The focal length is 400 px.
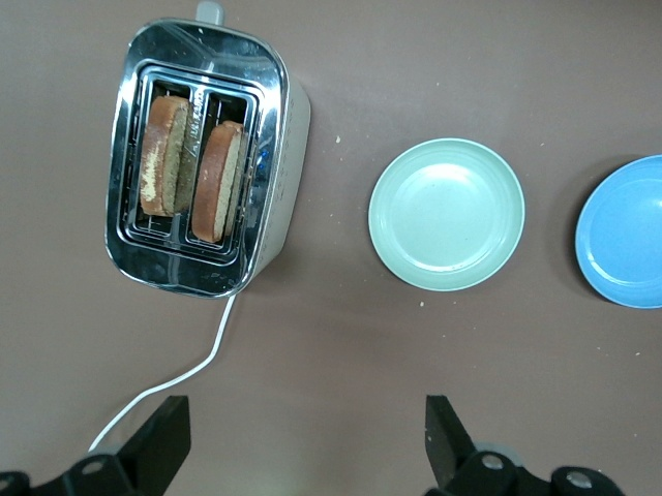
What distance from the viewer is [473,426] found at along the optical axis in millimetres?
600

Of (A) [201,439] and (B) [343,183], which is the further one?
(A) [201,439]

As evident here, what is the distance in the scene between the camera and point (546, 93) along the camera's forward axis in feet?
1.654

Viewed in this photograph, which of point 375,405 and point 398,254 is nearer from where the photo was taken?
point 398,254

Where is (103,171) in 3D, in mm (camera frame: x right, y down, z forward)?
(-323, -114, 557)

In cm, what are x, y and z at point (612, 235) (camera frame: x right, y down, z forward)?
(36.7, -2.3, 52.4)

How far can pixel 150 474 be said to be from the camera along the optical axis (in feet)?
0.390

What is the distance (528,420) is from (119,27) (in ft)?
2.597

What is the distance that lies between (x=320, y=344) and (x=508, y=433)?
315 millimetres

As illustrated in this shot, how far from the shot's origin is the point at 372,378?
595 millimetres

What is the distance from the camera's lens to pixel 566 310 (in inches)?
21.92

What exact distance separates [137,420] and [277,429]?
228 millimetres

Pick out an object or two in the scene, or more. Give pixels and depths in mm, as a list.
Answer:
- blue plate (626, 233): 523 mm
- mint-green plate (447, 214): 533 mm

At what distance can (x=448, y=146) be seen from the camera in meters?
0.505

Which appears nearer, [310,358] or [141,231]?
[141,231]

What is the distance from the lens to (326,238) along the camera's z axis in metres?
0.557

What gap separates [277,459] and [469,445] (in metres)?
0.599

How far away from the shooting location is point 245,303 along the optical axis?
58.3 centimetres
